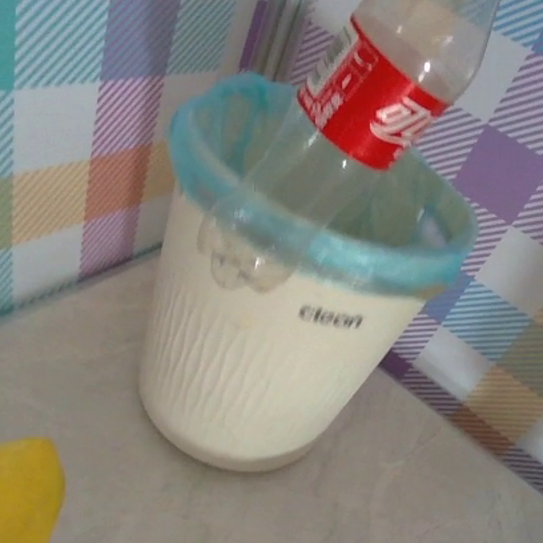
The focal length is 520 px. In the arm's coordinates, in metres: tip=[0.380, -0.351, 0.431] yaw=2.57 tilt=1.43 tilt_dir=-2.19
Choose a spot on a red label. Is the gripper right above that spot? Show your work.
Red label: at (366, 93)
Spot straight below the gripper: below the image
Offset right in the image ≈ 0.015 m
Offset up in the image ≈ 0.181 m
Image right, in the arm's axes = (cos(yaw), sin(yaw)) = (cos(2.57), sin(2.57)) = (-0.841, 0.541)
Image up, in the arm's axes = (-sin(yaw), cos(yaw)) = (-0.541, -0.841)
Move = offset right × image right + offset up × image up = 0.015 × (-0.841, 0.541) + 0.181 × (-0.541, -0.841) = (-0.111, -0.144) m
New position = tip + move = (0.380, -0.351) + (-0.111, -0.144) = (0.269, -0.495) m
Length of the move = √((-0.111)² + (-0.144)²) = 0.182 m
Lined up (within 0.02 m)? 0.182 ≥ 0.02, so no
